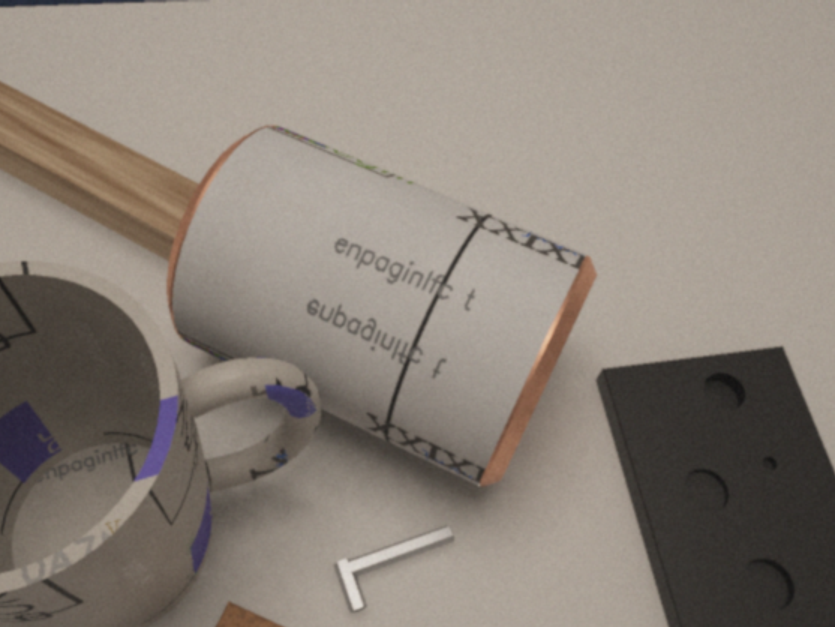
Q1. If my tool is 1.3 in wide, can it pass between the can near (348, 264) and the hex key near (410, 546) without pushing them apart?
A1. No.

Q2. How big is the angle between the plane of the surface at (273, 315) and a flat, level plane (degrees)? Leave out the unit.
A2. 53

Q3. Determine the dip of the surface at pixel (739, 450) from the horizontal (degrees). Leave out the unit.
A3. 0

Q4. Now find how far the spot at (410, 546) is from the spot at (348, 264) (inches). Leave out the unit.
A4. 3.6

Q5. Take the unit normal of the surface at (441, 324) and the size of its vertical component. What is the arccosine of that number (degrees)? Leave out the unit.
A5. 28

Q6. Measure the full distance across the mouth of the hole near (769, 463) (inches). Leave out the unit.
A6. 0.2

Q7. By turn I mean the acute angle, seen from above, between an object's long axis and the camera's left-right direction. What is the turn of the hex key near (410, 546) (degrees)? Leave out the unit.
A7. 21

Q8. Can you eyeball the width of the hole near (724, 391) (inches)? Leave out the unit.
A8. 0.5

